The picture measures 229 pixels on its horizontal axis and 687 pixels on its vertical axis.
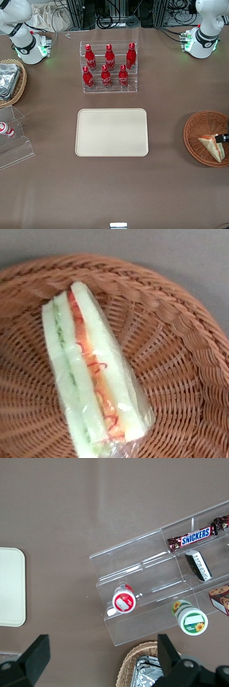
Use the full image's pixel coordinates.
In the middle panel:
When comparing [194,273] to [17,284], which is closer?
[17,284]

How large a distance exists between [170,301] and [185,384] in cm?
10.1

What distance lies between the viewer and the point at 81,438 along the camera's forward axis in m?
0.28

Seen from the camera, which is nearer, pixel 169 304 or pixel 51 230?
pixel 169 304

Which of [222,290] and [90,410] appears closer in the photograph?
[90,410]

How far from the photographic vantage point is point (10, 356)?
38.3 centimetres

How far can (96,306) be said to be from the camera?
1.094ft

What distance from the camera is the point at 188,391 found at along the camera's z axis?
0.38m

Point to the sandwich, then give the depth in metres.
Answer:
(93, 375), 0.295 metres

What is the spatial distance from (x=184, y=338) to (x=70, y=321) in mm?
109

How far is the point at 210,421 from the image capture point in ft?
1.22

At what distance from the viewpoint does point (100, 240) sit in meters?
0.36

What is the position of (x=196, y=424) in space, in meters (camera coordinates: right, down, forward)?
(0.083, 0.081, 0.387)

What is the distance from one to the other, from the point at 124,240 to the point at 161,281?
74 mm

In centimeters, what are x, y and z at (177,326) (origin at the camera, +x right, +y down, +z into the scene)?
(5.8, -1.6, 35.2)

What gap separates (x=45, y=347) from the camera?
14.61 inches

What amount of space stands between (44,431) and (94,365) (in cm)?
13.4

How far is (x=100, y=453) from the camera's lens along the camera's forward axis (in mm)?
270
